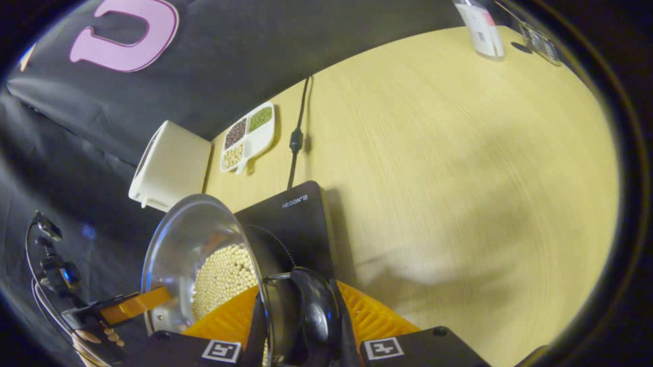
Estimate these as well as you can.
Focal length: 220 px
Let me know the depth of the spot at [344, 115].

33.4 cm

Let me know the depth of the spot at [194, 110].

43.5 cm

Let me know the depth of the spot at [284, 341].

9.9 cm

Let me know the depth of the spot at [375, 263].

21.3 cm

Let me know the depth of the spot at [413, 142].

25.5 cm

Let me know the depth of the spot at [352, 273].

22.0 cm

